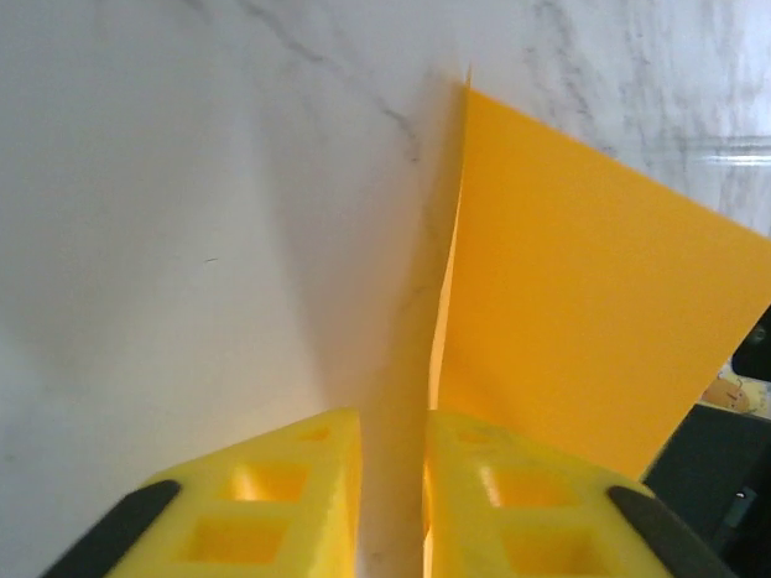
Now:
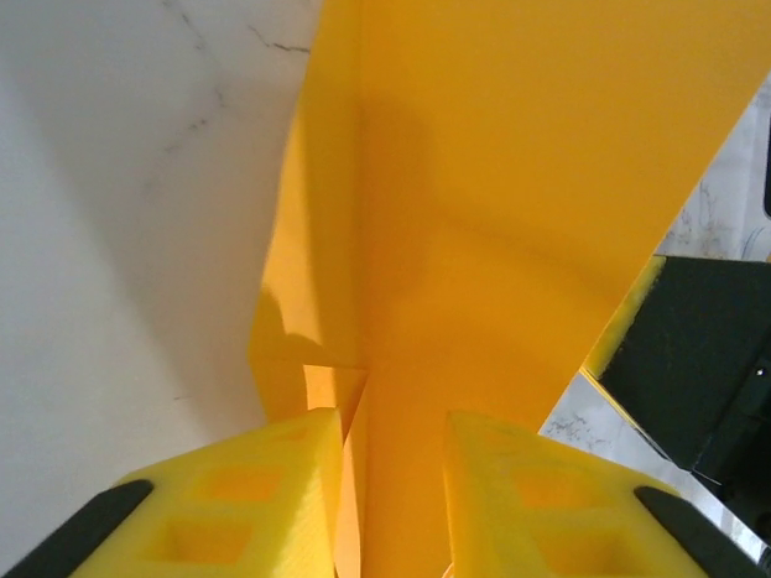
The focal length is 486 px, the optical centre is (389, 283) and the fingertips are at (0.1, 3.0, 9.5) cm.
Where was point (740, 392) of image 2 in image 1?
[730, 510]
